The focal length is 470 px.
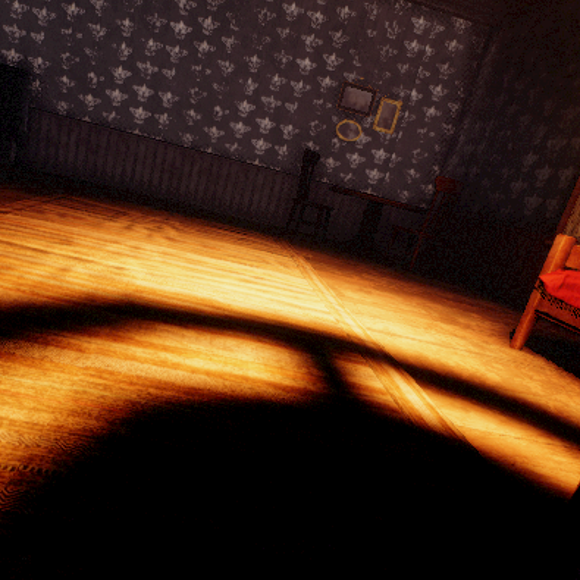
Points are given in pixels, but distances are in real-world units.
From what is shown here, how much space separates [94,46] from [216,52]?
73.3 inches

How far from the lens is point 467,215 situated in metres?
7.30

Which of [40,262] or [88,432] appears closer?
[88,432]

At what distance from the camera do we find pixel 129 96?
745 cm

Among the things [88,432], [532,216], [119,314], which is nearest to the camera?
[88,432]

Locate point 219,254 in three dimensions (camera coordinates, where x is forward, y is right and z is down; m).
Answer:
(3.72, -0.57, -0.27)

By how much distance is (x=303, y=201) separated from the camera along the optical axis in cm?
681

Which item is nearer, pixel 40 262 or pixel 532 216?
pixel 40 262

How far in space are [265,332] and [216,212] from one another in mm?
5722

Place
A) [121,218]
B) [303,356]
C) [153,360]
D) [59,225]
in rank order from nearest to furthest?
[153,360] → [303,356] → [59,225] → [121,218]

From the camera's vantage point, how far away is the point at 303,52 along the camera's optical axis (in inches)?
303

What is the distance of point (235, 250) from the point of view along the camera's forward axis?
4.13 metres

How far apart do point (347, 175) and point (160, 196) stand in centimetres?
318

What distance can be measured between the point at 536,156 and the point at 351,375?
17.5ft

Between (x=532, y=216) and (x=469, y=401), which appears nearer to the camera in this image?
(x=469, y=401)

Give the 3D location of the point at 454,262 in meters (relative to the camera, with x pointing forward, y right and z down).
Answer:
(7.25, 2.40, -0.39)

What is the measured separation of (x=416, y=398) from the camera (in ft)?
6.26

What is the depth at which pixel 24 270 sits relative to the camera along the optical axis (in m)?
2.07

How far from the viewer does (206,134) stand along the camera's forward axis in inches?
305

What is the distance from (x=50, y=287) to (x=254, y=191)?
6.33 meters

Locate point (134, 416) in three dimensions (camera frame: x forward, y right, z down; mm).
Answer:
(1209, -420, 340)

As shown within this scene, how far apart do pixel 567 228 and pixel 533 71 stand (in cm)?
262

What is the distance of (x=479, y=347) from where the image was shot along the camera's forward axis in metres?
3.15
